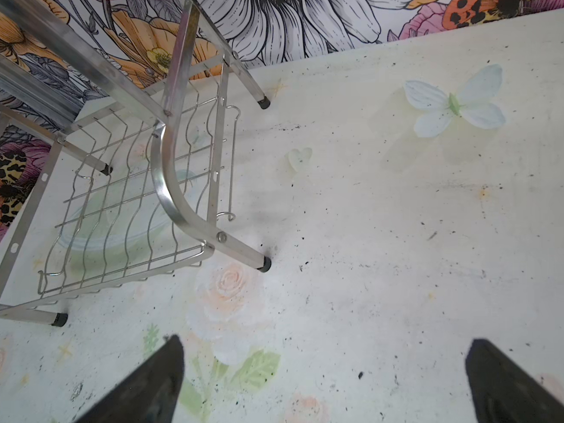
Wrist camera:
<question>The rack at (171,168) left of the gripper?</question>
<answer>yes</answer>
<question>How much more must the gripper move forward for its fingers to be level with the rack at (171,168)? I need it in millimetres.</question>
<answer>140mm</answer>
